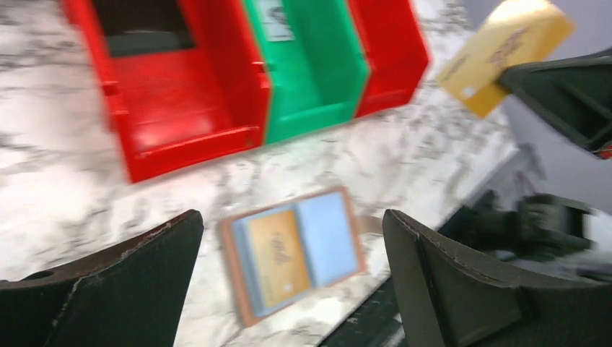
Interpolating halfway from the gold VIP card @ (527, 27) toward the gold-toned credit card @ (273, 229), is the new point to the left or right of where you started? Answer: left
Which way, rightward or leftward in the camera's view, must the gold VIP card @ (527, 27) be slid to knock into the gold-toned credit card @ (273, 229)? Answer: leftward
